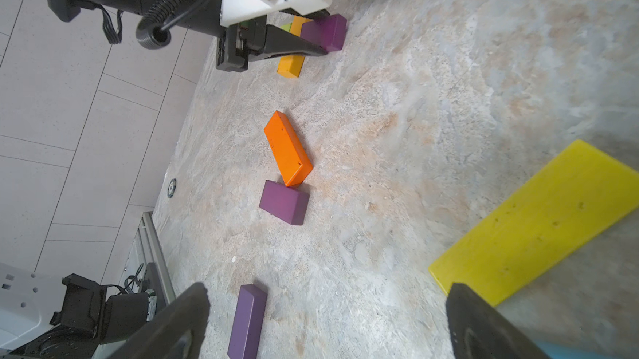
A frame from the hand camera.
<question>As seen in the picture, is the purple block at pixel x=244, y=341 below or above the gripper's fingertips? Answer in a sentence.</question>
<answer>The purple block at pixel x=244, y=341 appears below the gripper's fingertips in the picture.</answer>
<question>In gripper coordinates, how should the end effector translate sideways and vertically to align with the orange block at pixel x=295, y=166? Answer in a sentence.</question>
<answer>The sideways and vertical offset from the gripper's axis to the orange block at pixel x=295, y=166 is 0.033 m to the left and 0.030 m down.</answer>
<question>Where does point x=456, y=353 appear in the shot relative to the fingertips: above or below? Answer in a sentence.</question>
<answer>In the shot, point x=456, y=353 is below the fingertips.</answer>
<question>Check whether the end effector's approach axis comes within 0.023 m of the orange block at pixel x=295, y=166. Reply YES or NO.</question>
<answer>NO</answer>
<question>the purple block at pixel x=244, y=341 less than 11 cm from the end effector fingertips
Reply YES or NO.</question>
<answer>NO</answer>
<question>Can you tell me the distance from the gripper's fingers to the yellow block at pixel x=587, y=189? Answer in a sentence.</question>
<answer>The gap from the gripper tips to the yellow block at pixel x=587, y=189 is around 0.115 m.</answer>
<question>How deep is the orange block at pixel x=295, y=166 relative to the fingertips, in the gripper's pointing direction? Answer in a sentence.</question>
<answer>Along the gripper's pointing direction, the orange block at pixel x=295, y=166 lies ahead of the fingertips by 0.146 m.</answer>
